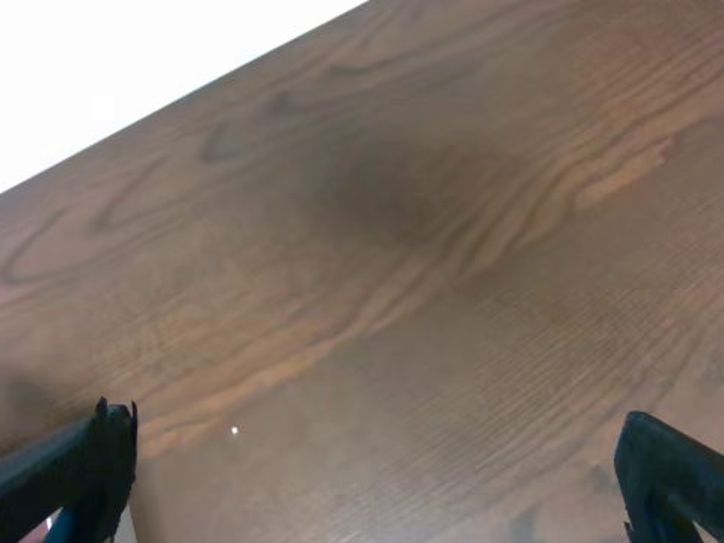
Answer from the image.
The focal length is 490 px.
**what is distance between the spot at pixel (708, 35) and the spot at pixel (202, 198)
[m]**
Around 0.547 meters

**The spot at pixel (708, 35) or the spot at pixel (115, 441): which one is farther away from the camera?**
The spot at pixel (708, 35)

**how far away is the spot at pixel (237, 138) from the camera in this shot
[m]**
Around 0.528 meters

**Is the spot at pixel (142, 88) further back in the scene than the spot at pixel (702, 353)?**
Yep

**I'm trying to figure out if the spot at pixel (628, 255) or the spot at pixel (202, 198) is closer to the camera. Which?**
The spot at pixel (628, 255)

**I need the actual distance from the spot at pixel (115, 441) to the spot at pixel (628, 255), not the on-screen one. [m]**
Around 0.434 meters

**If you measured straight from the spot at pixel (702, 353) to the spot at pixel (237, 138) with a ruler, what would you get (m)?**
Around 0.480 meters

